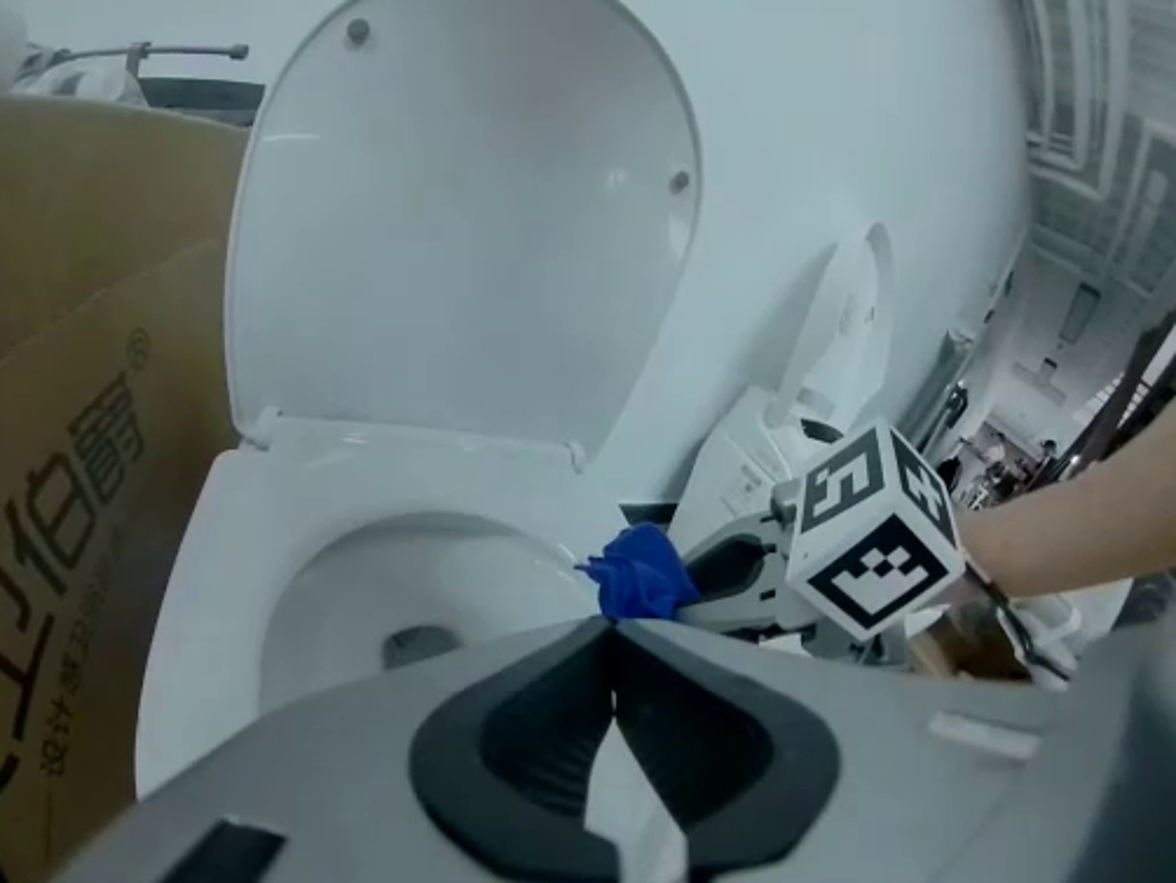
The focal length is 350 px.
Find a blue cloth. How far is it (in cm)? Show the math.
Position in the image: (643, 575)
Endpoints: (597, 601), (680, 557)
Size in pixels = sqrt((680 - 597)^2 + (601 - 557)^2) = 94 px
True size ≈ 6.9 cm
Depth = focal length * true size / size in pixels = 350 * 6.9 / 94 = 25.7 cm
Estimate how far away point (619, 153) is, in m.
0.244
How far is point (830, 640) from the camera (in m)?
0.177
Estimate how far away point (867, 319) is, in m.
0.812
